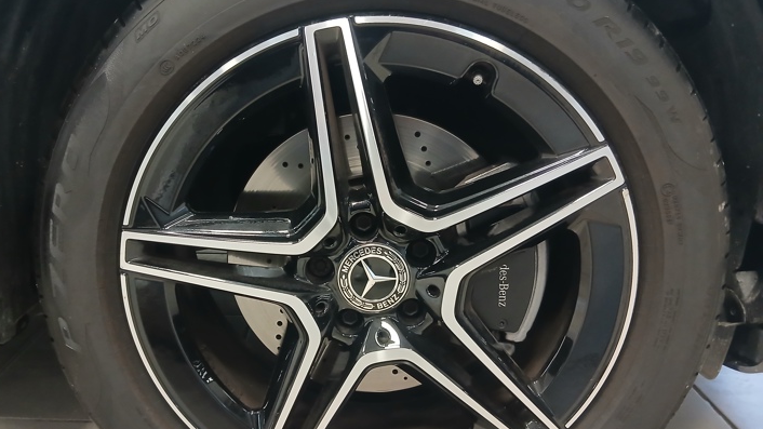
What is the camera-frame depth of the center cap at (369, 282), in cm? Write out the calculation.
Edge pixels: (337, 277), (409, 277)
Physical span across the line of sight ≈ 7.6 cm
Span in pixels = 409 − 337 = 72 px
Focal length ≈ 650 px
Distance = focal length × physical span ÷ span in pixels = 650 × 7.6 ÷ 72 = 68.6 cm
